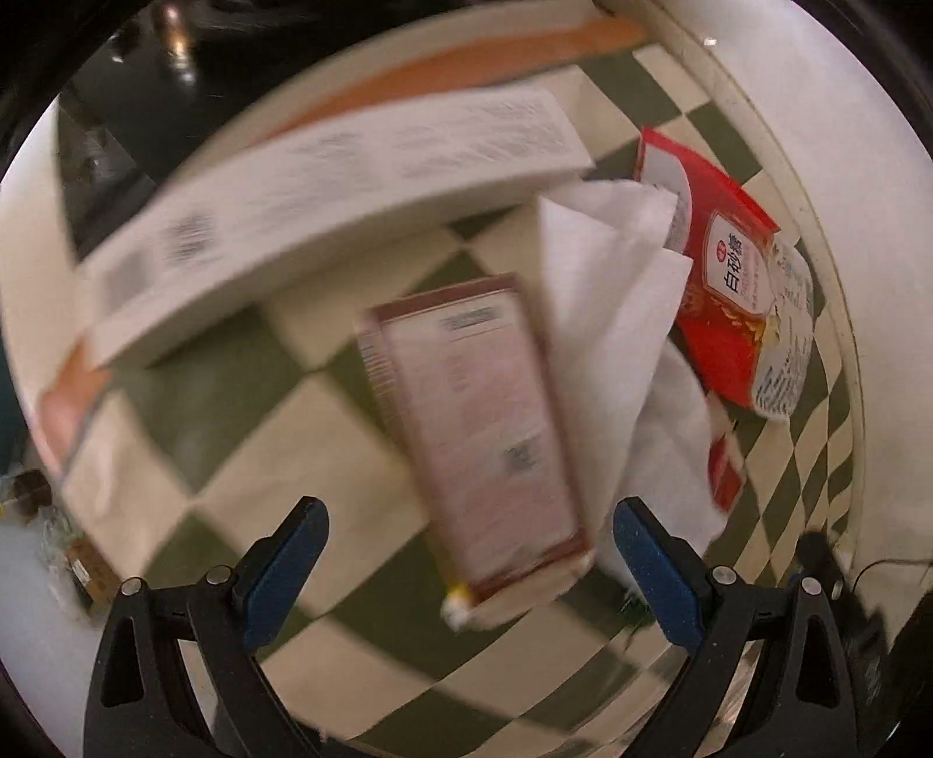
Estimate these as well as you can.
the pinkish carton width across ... 5 centimeters
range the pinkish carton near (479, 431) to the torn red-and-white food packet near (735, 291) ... 17 centimeters
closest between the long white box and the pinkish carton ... The long white box
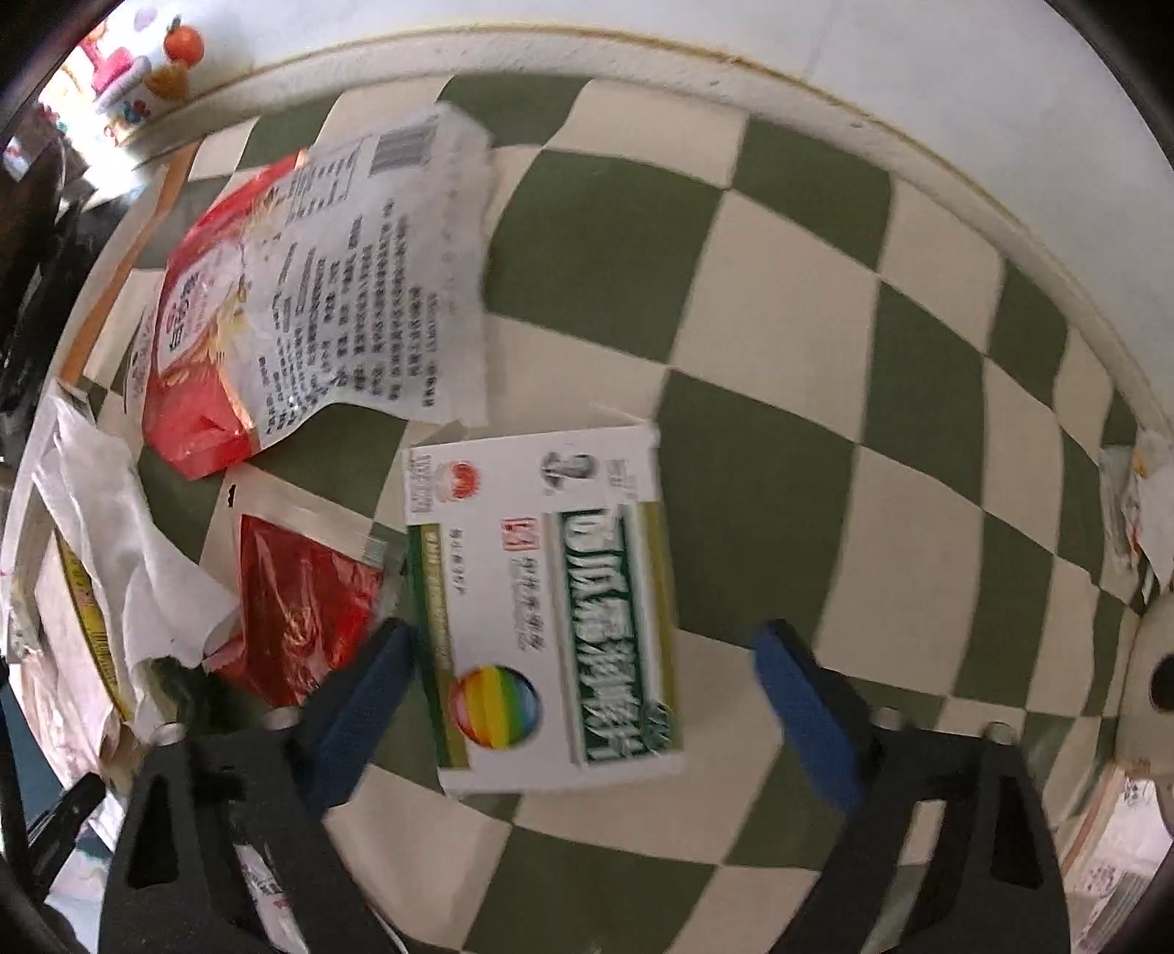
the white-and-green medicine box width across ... 6 centimeters
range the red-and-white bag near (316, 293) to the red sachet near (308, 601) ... 10 centimeters
